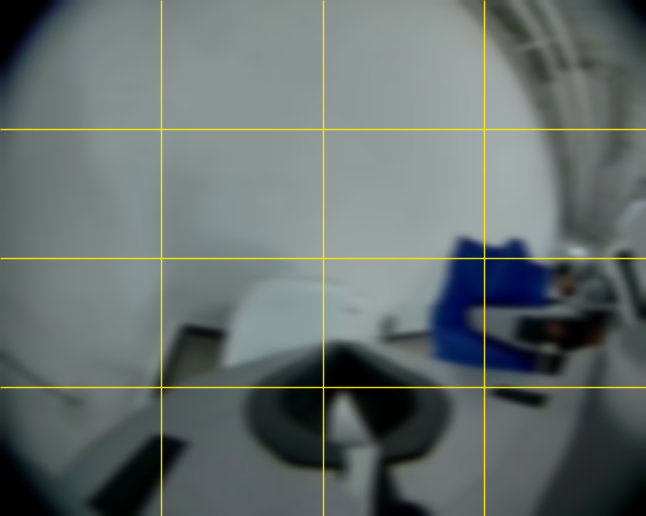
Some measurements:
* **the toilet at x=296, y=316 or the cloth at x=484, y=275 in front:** cloth
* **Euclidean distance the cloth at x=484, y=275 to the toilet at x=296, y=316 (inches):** 16
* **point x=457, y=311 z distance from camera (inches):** 5
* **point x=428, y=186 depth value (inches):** 27
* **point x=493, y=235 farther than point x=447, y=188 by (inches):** 10
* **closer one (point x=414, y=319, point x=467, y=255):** point x=467, y=255
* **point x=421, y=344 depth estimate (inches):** 47
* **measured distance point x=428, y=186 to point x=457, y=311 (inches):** 31
